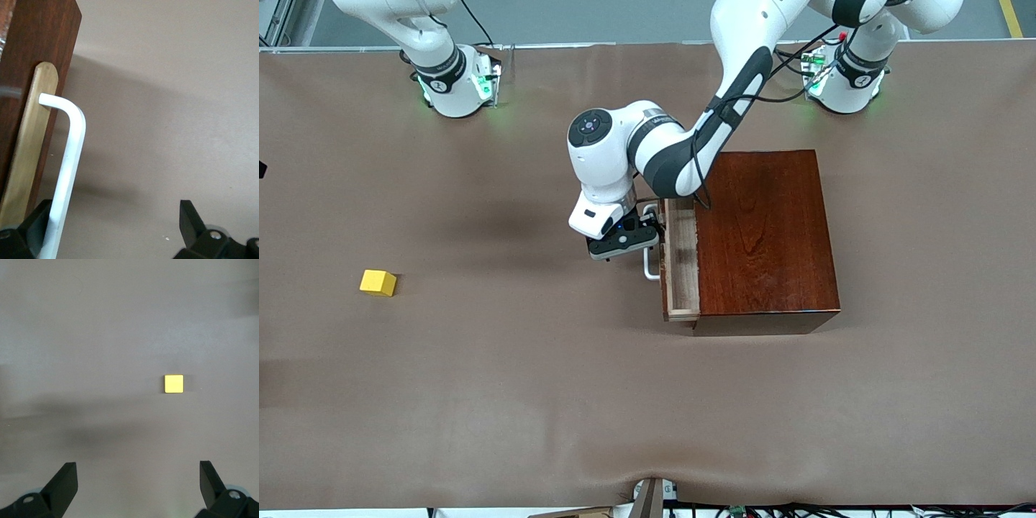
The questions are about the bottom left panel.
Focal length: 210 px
[INFO] grip width for the block @ 174,383 (cm): 5.9
[INFO] range to the block @ 174,383 (cm): 60.5
